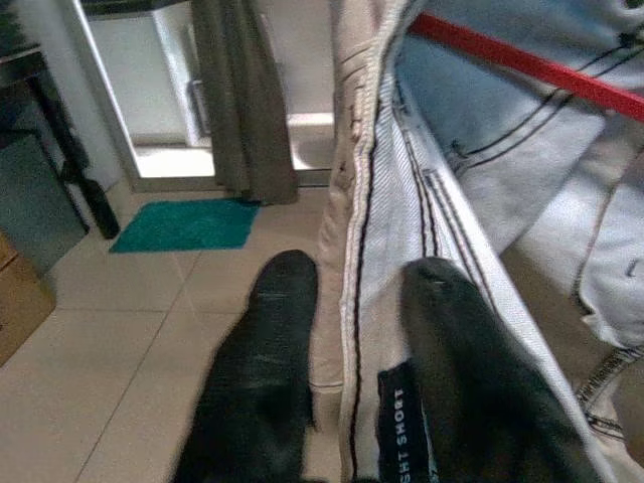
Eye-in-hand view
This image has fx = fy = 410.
### Point to the dark label, then give the depth in cm. Not visible? Then just say 'None'.
x=403, y=424, 8.3 cm

### Is the point at x=305, y=268 less than 6.3 cm away from where the picture was taken?
no

